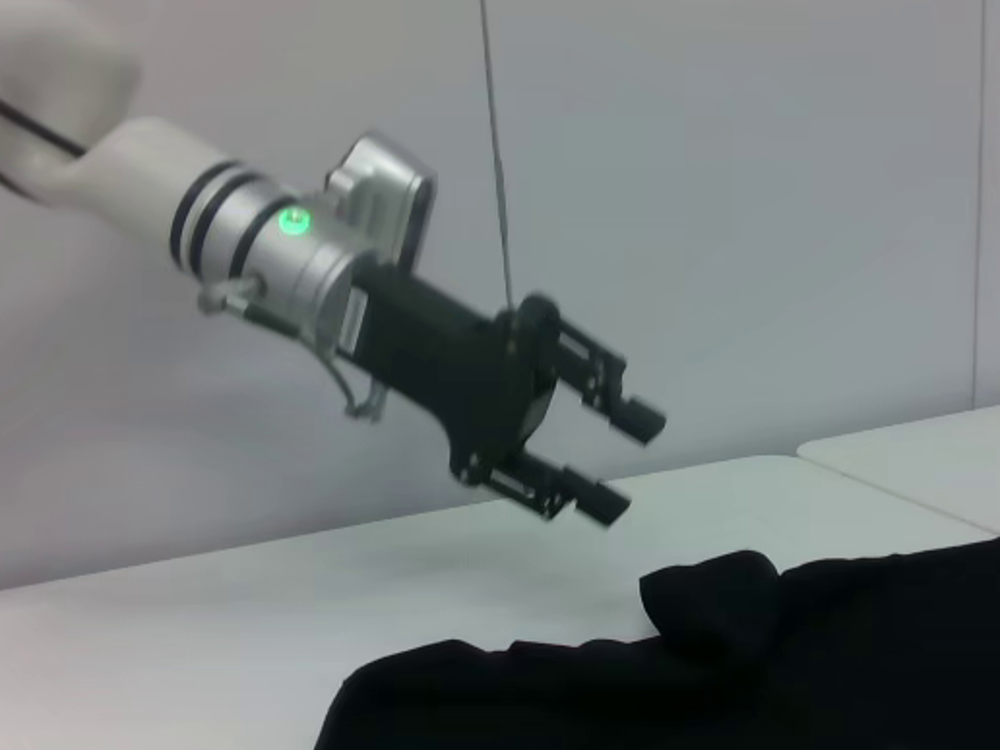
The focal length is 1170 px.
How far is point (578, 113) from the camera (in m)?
0.784
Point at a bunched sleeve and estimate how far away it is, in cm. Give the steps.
Pixel: (718, 593)
Edge pixels: (655, 626), (776, 599)
Span in the image = √((776 − 655)² + (626 − 599)²) = 124 px
Actual span ≈ 6.2 cm
Distance from the camera = focal length × actual span / span in the image = 1170 × 6.2 / 124 = 58.5 cm
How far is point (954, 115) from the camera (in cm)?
88.1
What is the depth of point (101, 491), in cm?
74.1
